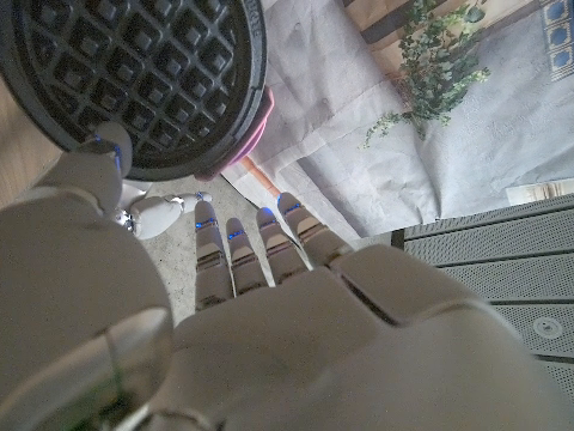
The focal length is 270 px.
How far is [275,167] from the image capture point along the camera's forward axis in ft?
2.78

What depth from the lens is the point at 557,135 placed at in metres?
0.60

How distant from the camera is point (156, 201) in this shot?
292 mm

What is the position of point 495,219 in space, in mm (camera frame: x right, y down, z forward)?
(1008, 21, 1512)

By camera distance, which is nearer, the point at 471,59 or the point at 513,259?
the point at 471,59

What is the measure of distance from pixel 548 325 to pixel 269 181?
1.17m

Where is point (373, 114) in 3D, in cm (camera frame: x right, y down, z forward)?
(19.5, -21.8, 67.6)

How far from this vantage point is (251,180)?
3.014 ft

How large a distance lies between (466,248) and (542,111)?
43.46 inches

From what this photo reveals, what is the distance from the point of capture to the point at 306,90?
64.9 cm

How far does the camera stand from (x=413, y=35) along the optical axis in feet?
1.69

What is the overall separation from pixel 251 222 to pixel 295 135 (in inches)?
15.50

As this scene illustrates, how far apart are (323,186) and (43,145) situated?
685 millimetres

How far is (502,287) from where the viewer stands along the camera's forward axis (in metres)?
1.33

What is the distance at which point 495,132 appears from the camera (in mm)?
618

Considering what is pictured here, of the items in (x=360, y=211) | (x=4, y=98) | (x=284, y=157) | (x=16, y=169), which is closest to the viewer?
(x=4, y=98)

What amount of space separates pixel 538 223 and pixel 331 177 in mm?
1123

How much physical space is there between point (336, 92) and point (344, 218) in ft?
1.34

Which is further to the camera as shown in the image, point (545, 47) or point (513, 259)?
point (513, 259)

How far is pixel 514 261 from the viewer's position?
4.453ft

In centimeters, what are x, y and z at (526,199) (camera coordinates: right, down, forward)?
(53.8, -3.3, 71.4)

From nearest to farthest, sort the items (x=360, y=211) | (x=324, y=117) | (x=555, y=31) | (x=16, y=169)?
(x=16, y=169) → (x=555, y=31) → (x=324, y=117) → (x=360, y=211)
